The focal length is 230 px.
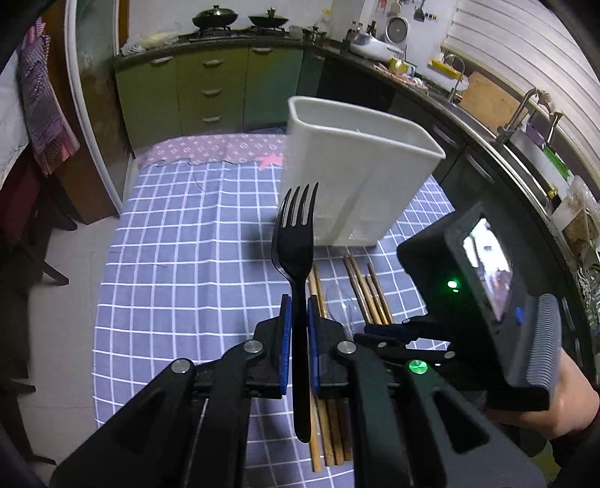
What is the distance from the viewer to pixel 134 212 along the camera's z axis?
0.266 m

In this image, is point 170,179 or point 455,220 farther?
point 170,179

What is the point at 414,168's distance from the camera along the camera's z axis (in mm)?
181

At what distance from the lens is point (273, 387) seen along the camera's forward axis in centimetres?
6.4

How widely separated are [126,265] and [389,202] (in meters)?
0.309

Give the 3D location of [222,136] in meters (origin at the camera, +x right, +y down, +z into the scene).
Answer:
(-0.145, -0.208, 0.390)

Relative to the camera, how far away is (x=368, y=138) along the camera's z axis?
15.3 cm

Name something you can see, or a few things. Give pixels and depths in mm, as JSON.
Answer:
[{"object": "blue checked cloth", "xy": [180, 240], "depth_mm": 256}, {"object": "sink", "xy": [476, 124], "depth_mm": 744}, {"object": "black plastic fork", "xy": [296, 240], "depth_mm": 131}, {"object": "white utensil holder", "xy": [356, 176], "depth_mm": 189}]

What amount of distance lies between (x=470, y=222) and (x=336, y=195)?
0.132 meters

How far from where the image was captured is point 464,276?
0.240 ft

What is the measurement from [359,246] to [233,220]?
16.6 cm

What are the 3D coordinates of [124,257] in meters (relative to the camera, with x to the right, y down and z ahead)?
(-0.216, 0.014, 0.228)

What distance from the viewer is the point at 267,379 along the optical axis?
0.066 m

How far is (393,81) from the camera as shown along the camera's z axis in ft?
2.483

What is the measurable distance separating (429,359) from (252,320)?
0.166 metres

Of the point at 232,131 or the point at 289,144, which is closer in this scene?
the point at 289,144

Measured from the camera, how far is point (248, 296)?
9.24 inches

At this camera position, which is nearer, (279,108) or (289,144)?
(289,144)
